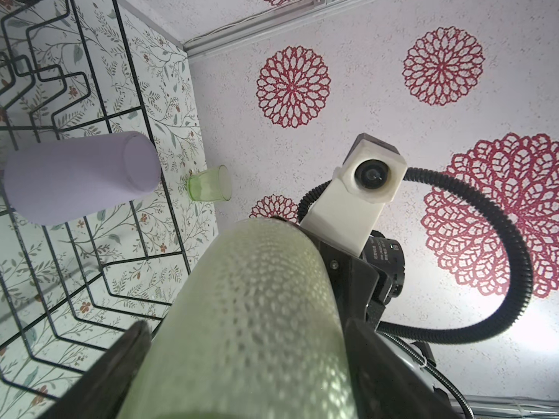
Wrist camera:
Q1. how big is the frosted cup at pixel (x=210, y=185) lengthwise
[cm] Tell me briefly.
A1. Along its longest axis, the frosted cup at pixel (x=210, y=185) measures 10.7cm.

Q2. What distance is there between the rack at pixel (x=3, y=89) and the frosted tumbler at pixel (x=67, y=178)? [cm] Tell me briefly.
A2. distance from the rack at pixel (x=3, y=89) to the frosted tumbler at pixel (x=67, y=178) is roughly 15.0cm

